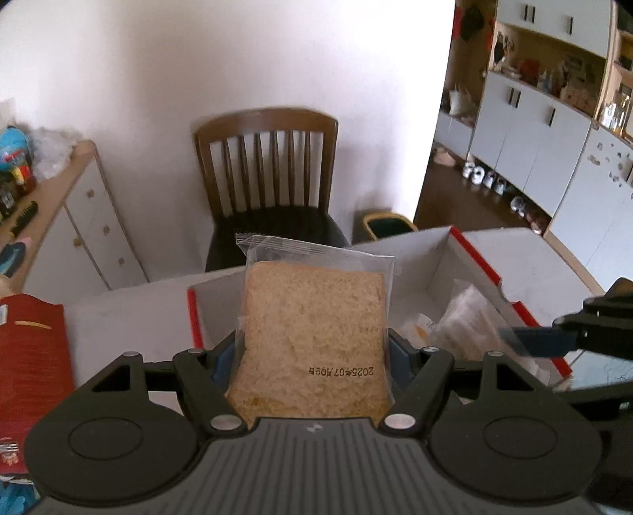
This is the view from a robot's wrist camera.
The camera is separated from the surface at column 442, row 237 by 30.6 centimeters.
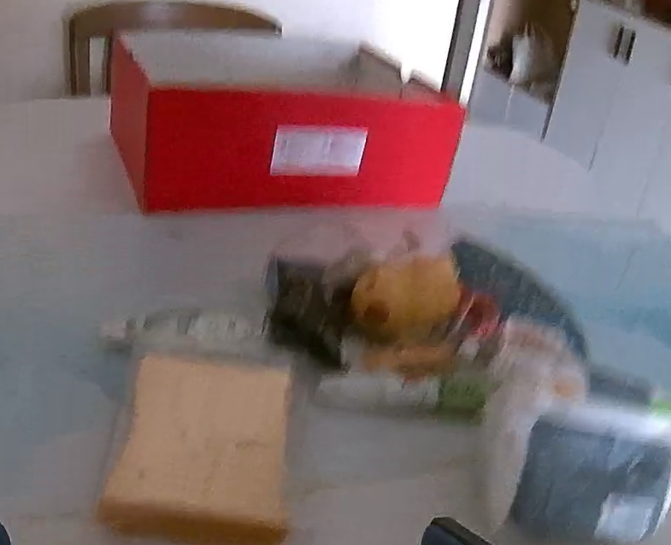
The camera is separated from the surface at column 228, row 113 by 46.7 centimeters.
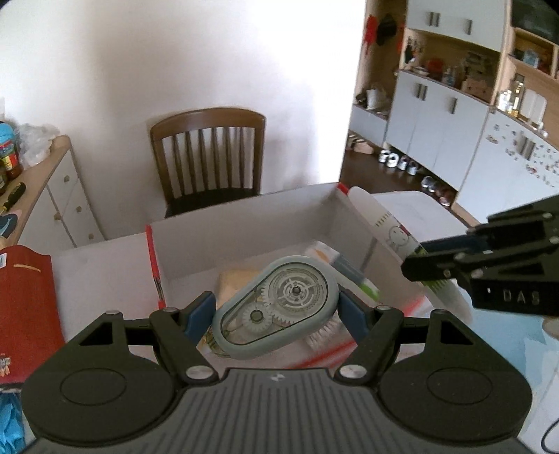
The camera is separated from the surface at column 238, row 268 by 38.3 centimeters.
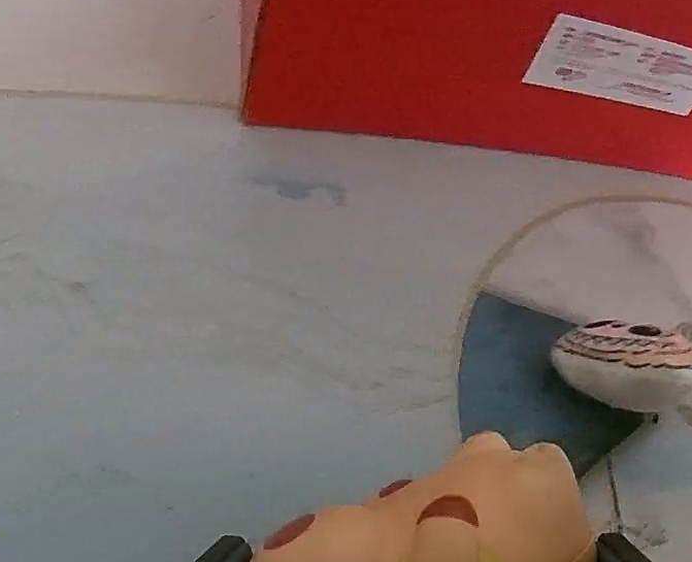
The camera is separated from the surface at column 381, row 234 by 27.2 centimeters.
